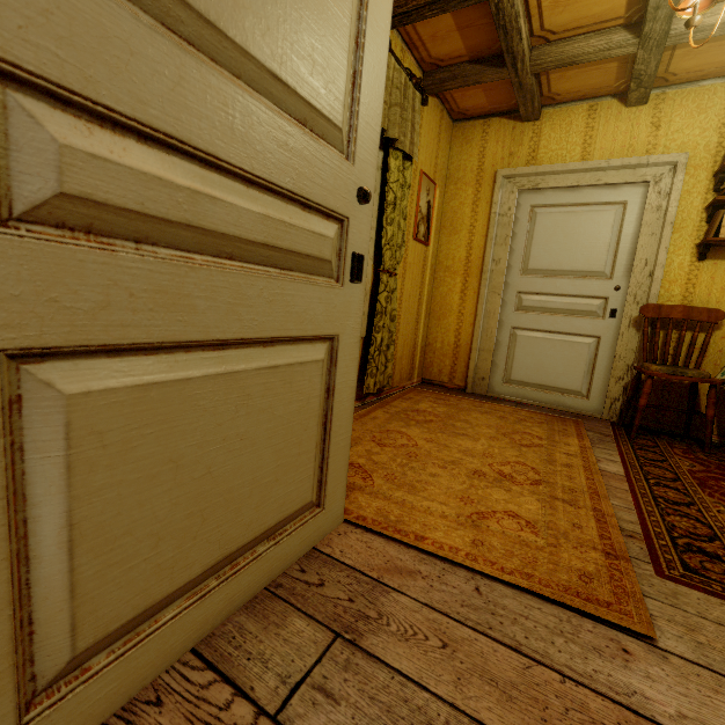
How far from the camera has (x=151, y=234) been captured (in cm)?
66

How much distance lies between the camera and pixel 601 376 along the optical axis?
359 centimetres

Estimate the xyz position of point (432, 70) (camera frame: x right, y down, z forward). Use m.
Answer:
(0.61, -2.54, 3.21)

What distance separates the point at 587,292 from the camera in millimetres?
3588

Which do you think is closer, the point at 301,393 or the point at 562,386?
the point at 301,393

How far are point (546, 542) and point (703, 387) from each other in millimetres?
2832

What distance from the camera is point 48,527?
0.59 metres

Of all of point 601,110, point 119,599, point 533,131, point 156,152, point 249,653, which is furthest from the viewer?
point 533,131

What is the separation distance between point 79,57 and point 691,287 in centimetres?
416

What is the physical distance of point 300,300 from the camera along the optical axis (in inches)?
40.1

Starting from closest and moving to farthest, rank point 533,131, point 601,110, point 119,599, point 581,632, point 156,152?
point 156,152 → point 119,599 → point 581,632 → point 601,110 → point 533,131

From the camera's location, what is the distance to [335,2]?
3.11 feet

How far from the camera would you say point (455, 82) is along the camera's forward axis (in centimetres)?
318

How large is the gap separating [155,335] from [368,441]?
1.81 m

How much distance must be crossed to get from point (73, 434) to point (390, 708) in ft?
2.85

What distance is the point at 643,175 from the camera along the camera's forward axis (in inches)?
128

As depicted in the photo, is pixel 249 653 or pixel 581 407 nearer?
pixel 249 653

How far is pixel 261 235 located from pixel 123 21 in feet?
1.30

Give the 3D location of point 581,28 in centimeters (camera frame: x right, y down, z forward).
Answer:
(154, -235, 261)

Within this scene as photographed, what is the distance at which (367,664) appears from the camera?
0.92 metres

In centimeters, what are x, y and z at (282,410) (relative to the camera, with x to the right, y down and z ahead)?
(-22, 13, 103)

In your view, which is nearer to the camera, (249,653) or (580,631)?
(249,653)

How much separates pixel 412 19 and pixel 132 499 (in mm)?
3267
